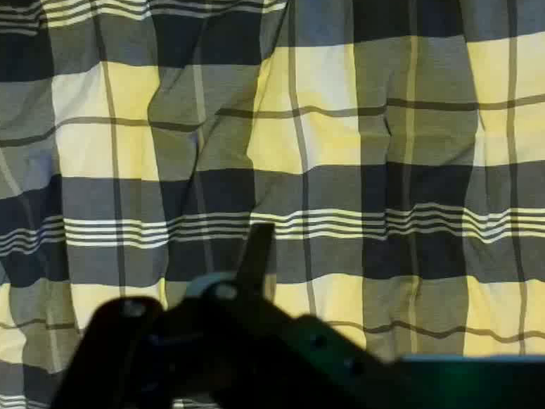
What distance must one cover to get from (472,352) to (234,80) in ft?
1.539

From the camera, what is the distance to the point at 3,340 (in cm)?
84.0

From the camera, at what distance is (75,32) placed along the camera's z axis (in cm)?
64.2

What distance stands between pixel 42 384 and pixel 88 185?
360 mm

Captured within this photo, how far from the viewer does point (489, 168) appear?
1.930ft

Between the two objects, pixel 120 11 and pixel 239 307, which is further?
pixel 120 11

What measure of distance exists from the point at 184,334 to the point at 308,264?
584 millimetres

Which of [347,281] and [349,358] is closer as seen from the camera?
[349,358]

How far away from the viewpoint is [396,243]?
25.74 inches

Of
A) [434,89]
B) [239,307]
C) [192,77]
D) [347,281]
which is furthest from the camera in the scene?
[347,281]

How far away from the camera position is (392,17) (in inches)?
21.69

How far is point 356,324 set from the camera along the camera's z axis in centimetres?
71.1

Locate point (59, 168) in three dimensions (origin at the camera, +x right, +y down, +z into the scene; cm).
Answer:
(-28.7, -4.9, 72.7)

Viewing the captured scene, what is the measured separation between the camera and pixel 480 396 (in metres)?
0.085

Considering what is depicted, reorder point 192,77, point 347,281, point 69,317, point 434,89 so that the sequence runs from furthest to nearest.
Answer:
point 69,317
point 347,281
point 192,77
point 434,89

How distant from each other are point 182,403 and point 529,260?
0.563 meters

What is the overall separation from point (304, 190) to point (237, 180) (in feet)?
0.293

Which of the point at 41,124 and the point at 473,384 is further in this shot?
the point at 41,124

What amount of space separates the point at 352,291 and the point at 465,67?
12.66 inches

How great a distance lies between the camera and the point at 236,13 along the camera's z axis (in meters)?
0.589

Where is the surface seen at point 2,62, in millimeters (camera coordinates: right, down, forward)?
(-329, -175, 658)

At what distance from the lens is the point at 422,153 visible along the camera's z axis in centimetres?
59.9

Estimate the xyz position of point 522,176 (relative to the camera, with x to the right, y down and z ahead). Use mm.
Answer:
(293, -33, 584)
